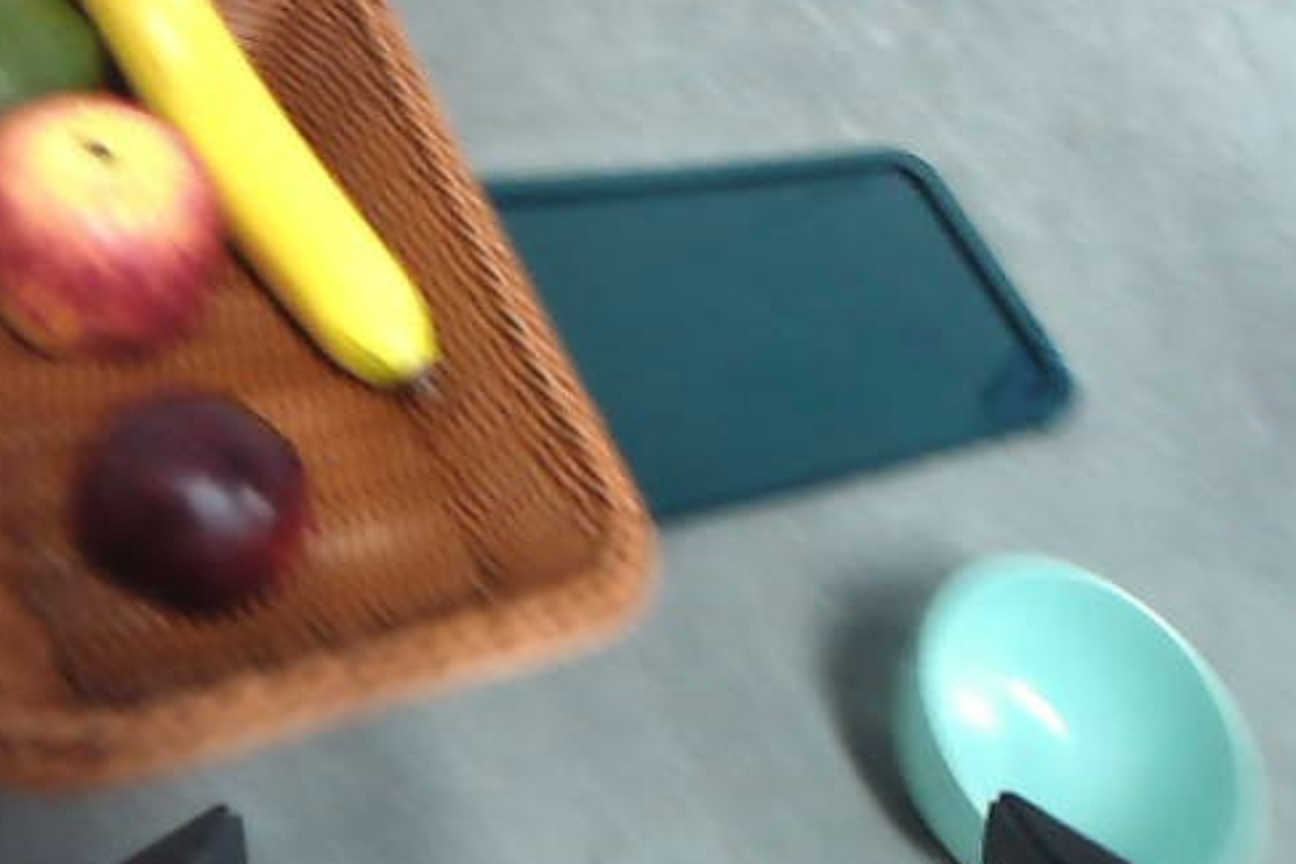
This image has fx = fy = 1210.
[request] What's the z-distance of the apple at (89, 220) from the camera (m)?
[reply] around 0.332 meters
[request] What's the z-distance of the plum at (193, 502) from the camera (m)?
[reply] around 0.314 meters
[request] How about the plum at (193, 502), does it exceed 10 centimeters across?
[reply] no
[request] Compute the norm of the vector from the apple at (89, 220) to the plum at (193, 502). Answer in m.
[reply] around 0.087 meters
